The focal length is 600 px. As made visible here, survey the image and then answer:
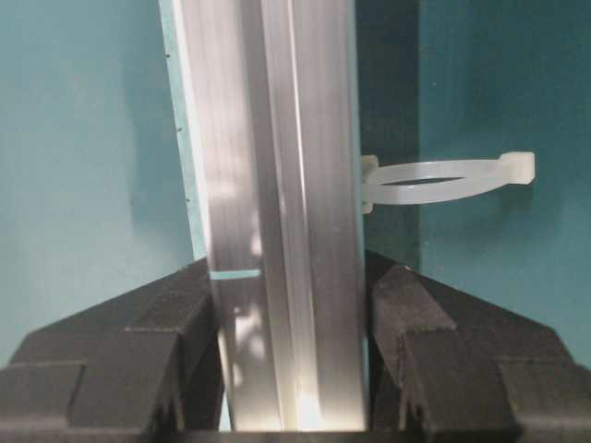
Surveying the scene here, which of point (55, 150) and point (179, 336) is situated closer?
point (179, 336)

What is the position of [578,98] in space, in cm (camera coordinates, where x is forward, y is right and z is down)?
(15.6, 7.5, -3.5)

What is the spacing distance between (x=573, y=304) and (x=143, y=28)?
14.5 cm

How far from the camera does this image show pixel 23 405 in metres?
0.079

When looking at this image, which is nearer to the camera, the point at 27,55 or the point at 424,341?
the point at 424,341

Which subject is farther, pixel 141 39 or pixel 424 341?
pixel 141 39

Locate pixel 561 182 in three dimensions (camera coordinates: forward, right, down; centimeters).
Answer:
(16.5, 7.4, -1.3)

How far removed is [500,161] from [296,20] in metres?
0.079

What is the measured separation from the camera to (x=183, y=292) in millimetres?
112

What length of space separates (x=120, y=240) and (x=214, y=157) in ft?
0.238

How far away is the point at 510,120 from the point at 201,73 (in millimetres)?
91

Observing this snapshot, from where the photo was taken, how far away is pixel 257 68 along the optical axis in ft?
0.342

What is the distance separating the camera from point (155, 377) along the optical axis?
3.27 inches

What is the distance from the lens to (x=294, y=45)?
0.103 m

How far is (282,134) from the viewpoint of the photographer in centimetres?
10.8

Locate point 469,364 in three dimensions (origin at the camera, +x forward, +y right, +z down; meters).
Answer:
(0.079, 0.023, 0.018)

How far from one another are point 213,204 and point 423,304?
0.042 metres

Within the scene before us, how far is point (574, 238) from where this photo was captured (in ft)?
0.564

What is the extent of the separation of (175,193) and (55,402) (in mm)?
92

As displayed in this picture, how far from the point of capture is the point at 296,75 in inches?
4.11

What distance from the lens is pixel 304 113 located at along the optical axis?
0.348 feet
